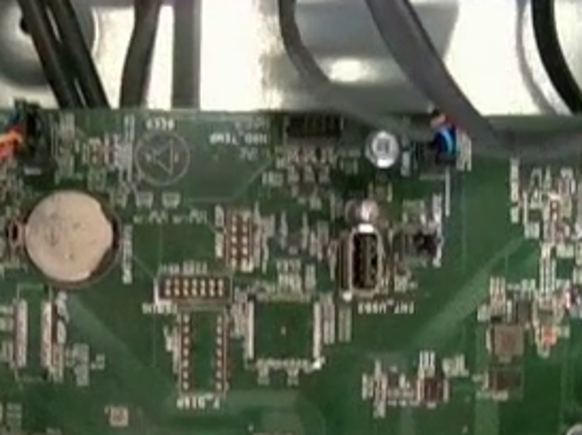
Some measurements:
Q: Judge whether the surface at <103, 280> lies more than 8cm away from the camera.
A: yes
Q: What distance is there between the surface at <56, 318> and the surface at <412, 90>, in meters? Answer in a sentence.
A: The real-world distance between the surface at <56, 318> and the surface at <412, 90> is approximately 0.101m.
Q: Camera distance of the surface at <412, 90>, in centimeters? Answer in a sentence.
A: From where the picture was taken, the surface at <412, 90> is about 21.4cm away.
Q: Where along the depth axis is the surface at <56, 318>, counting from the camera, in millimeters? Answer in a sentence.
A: In this image, the depth of the surface at <56, 318> is roughly 189mm.
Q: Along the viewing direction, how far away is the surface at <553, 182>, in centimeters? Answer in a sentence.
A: From where the picture was taken, the surface at <553, 182> is about 20.2cm away.
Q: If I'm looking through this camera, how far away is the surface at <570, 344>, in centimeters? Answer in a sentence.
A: Measured from the camera, the surface at <570, 344> is 19.7cm away.
